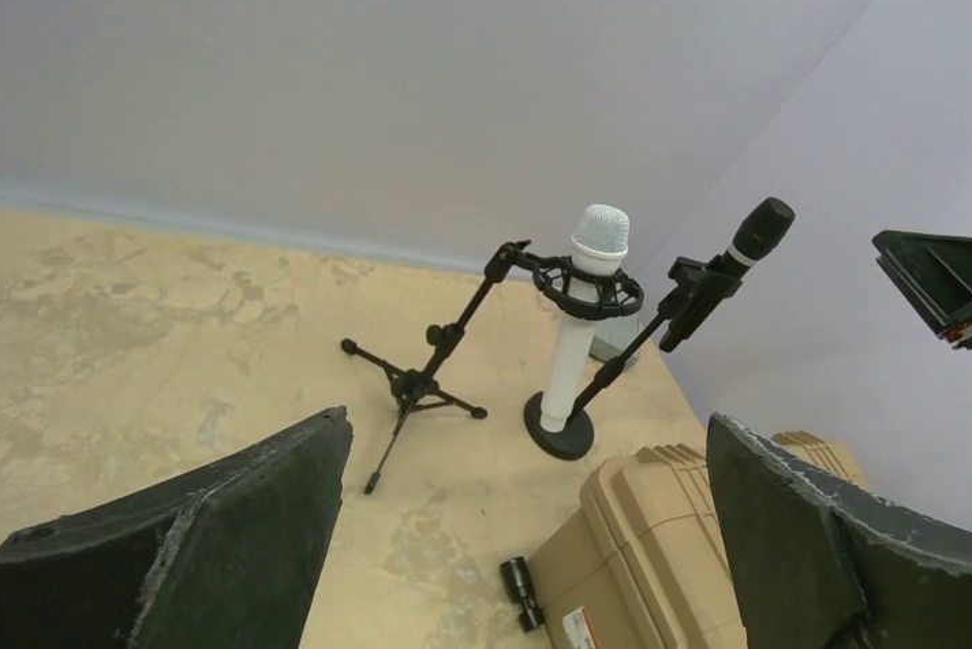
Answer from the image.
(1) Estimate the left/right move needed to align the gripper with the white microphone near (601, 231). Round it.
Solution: right by 4 cm
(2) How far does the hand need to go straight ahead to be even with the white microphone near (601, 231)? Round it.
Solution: 30 cm
